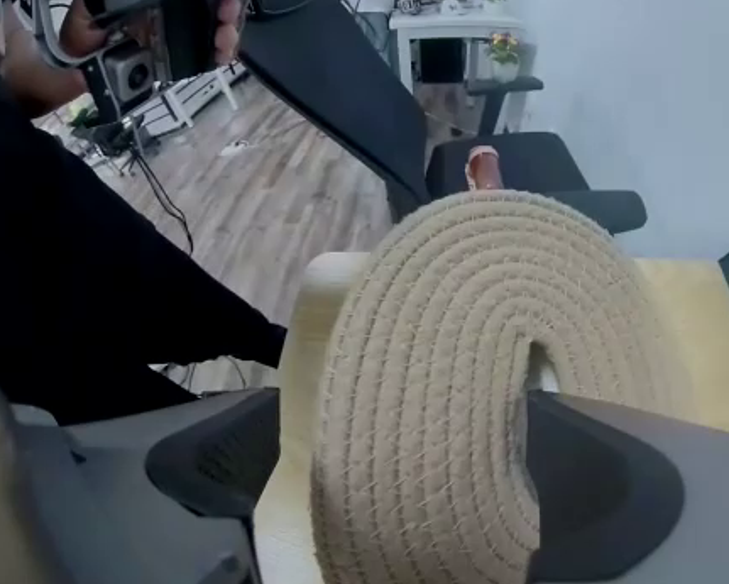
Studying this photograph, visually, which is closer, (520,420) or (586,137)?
(520,420)

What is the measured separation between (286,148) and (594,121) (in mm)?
1811

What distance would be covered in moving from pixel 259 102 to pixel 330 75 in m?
2.710

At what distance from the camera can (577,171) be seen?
55.2 centimetres

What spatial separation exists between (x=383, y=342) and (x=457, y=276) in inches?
1.56

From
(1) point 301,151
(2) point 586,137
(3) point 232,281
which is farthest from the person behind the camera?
(1) point 301,151

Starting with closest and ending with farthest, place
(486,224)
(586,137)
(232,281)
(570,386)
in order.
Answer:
1. (570,386)
2. (486,224)
3. (586,137)
4. (232,281)

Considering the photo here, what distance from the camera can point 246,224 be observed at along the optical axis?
139.9 centimetres

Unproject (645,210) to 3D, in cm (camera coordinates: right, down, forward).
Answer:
(46.9, -12.9, 26.3)

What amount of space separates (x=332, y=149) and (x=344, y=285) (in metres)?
1.626

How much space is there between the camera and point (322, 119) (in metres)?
0.307

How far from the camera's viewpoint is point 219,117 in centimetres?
229.2

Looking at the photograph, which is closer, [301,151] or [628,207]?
[628,207]

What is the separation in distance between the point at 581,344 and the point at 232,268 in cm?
142.7

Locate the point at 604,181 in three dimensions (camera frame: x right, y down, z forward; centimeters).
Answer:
(64.9, -29.5, 47.5)

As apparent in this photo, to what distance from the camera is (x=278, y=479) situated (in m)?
0.179

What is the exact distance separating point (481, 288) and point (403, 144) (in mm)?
487

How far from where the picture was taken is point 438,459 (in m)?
0.078

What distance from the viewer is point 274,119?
1.943 meters

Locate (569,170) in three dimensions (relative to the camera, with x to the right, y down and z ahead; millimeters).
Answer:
(599, -359, 559)

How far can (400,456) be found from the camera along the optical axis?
8.1cm

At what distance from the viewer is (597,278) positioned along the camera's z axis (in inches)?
3.49

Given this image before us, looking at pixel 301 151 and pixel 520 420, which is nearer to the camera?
pixel 520 420
